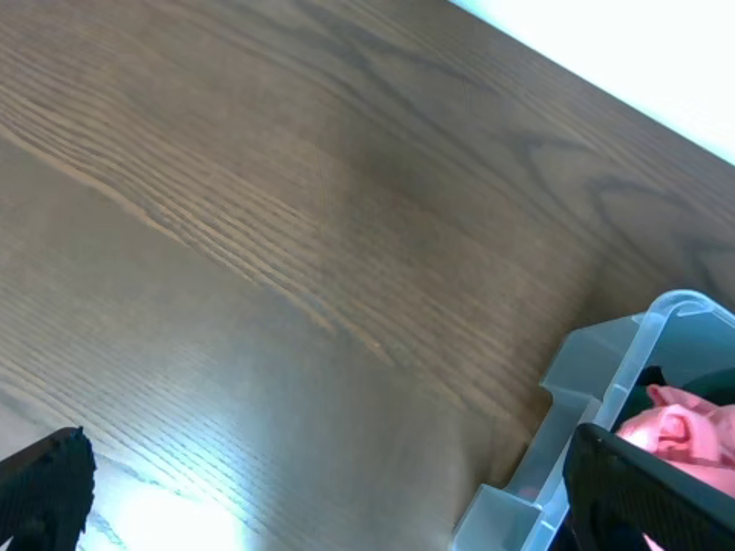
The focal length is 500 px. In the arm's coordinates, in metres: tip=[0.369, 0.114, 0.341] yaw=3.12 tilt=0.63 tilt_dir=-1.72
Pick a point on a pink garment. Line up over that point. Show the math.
Pink garment: at (718, 443)
Going straight down, the gripper lands at: (277, 380)
Offset right in the picture: about 0.245 m
Offset up in the picture: about -0.027 m
Picture right, in the arm's axes = (cos(yaw), sin(yaw)) = (cos(3.12), sin(3.12)) = (-1.000, 0.022)
Picture up, in the arm's axes = (-sin(yaw), cos(yaw)) = (-0.022, -1.000)
Move = offset right * picture right + offset up * picture up = 0.245 * (-1.000, 0.022) + (-0.027) * (-0.022, -1.000) = (-0.244, 0.032) m
Goal = tip + move = (0.369, 0.114) + (-0.244, 0.032) = (0.125, 0.146) m
Length of the move = sqrt((-0.244)^2 + 0.032^2) = 0.246 m
Already lined up (within 0.02 m)? 0.246 >= 0.02, so no
